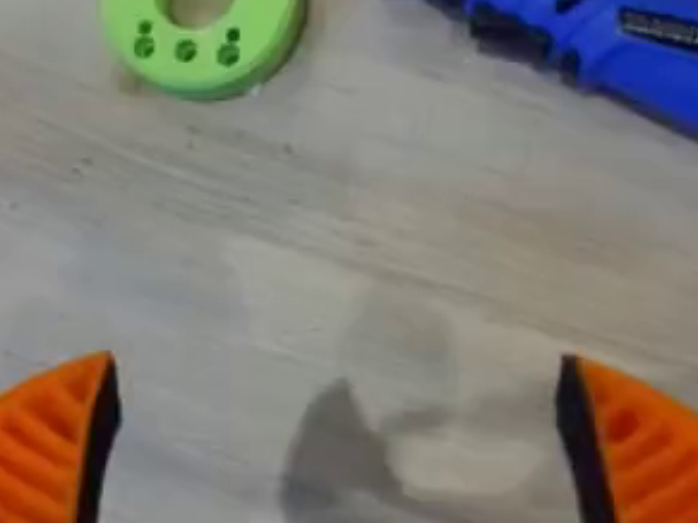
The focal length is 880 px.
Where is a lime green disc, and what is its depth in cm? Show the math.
Position in the image: (207, 63)
Endpoints: (101, 13), (301, 13)
Apparent span = 301 - 101 = 200 px
Real span ≈ 8.8 cm
Depth = focal length · real span / apparent span = 880 · 8.8 / 200 = 38.7 cm
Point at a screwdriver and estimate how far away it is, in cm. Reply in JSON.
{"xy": [579, 8], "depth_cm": 33.7}
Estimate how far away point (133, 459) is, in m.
0.393
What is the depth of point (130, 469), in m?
0.393
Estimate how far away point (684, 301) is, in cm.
36.4
